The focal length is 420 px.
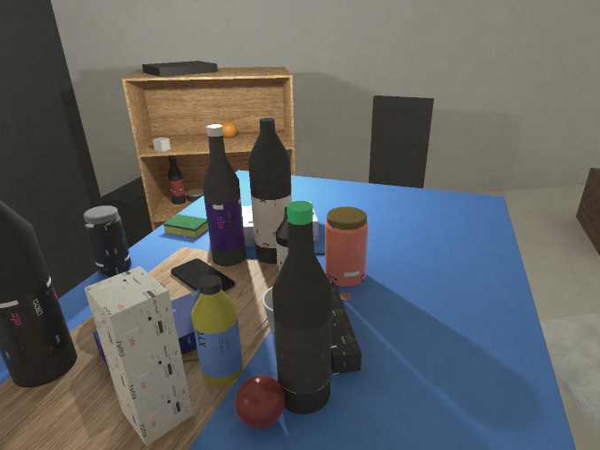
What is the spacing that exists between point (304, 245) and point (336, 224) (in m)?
0.311

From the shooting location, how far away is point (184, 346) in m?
0.688

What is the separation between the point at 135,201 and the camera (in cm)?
262.3

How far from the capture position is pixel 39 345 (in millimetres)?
625

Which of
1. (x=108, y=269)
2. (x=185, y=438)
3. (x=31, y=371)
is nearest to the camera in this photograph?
(x=185, y=438)

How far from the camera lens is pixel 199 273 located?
896mm

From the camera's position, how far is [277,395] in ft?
1.792

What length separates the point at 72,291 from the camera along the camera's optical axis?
2.844 ft

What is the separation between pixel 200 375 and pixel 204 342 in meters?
0.087

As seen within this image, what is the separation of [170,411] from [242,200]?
776 mm

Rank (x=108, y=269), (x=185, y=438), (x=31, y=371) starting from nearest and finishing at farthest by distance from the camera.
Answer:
(x=185, y=438) < (x=31, y=371) < (x=108, y=269)

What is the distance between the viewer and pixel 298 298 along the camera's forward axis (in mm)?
498

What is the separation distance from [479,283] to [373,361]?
1.078 feet

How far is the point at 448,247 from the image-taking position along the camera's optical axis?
982 millimetres

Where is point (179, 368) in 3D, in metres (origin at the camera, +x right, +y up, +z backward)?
(-0.153, -0.183, -0.544)

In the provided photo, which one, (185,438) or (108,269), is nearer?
(185,438)

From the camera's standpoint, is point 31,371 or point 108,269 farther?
point 108,269

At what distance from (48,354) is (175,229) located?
1.541 ft

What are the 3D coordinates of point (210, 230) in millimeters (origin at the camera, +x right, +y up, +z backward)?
(-191, -12, -910)

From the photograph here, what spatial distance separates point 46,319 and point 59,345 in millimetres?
54

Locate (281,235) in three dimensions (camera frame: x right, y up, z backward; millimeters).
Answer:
(-34, -20, -803)

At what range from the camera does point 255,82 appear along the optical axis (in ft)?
6.324
